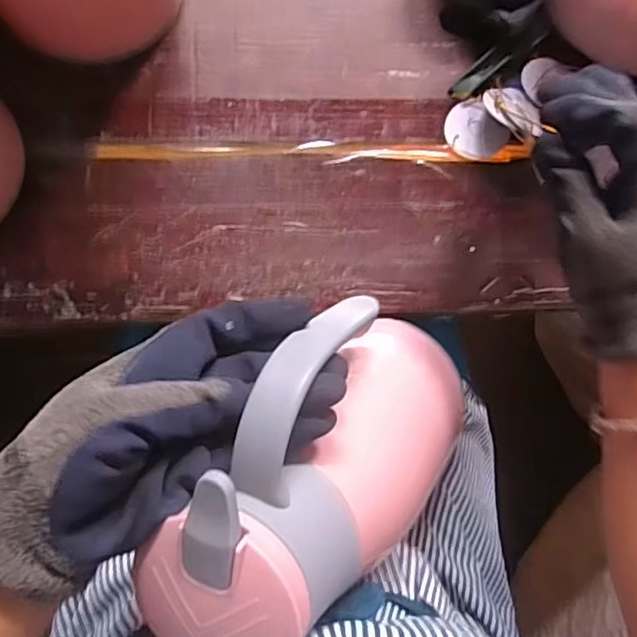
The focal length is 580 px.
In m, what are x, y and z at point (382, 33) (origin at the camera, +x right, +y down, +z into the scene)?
(0.053, -0.233, 0.471)

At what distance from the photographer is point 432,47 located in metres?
0.471

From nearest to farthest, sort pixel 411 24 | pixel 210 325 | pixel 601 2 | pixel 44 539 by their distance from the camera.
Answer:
pixel 44 539 < pixel 210 325 < pixel 601 2 < pixel 411 24

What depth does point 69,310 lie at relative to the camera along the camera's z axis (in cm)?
43.0

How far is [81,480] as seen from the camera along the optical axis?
239mm

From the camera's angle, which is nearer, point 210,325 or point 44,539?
point 44,539

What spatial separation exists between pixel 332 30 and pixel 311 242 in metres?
0.176

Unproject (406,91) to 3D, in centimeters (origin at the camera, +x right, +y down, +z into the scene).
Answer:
(7.2, -18.5, 46.8)

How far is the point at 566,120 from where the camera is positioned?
322 mm

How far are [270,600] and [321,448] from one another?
0.082 m

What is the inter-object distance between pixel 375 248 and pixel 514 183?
5.05 inches

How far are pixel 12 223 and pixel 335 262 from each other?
23.8 cm

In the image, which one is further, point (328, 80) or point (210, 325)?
point (328, 80)

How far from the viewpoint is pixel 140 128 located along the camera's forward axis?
1.467ft

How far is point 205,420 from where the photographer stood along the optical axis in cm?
26.6

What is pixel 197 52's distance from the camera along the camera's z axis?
0.456 m

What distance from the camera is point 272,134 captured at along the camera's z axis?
1.491 feet

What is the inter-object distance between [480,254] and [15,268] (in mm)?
350

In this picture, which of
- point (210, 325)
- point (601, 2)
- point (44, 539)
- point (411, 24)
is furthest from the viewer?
point (411, 24)

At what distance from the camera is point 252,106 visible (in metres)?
0.456

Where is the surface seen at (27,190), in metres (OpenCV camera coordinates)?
(-0.214, -0.094, 0.437)

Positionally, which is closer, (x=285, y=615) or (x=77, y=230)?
(x=285, y=615)
